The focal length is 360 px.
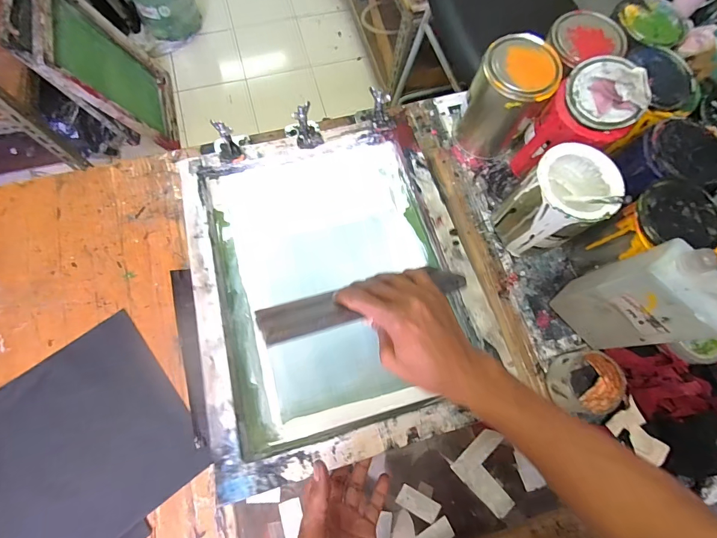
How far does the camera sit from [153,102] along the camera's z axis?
142.7 centimetres

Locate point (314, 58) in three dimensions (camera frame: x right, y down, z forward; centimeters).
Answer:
(-19.3, -92.0, 157.6)

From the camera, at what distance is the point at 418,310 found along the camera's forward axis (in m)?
0.320

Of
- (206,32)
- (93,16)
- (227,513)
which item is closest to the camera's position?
(227,513)

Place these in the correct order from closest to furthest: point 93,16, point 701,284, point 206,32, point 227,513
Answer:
point 701,284
point 227,513
point 93,16
point 206,32

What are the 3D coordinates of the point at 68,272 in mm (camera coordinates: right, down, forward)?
(-424, 5, 527)

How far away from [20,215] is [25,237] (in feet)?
0.132

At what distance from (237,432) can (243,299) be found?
0.173 metres

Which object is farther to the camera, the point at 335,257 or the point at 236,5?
the point at 236,5

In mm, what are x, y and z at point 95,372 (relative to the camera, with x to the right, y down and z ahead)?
(-351, 138, 482)

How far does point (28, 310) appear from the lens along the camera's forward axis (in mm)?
509

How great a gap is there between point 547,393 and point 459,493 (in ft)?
0.604

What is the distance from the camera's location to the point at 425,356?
12.35 inches

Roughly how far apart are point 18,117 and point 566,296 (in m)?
1.393

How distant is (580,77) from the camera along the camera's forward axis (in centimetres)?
48.4

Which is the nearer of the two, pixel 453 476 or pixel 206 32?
pixel 453 476

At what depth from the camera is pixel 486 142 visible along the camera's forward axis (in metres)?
0.596

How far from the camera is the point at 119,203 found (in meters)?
0.562

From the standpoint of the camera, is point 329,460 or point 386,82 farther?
point 386,82

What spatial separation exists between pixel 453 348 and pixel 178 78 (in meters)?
1.769

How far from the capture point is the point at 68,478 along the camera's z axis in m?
0.448

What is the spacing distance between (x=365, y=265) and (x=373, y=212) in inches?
3.49

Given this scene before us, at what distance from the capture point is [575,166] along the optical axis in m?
0.502
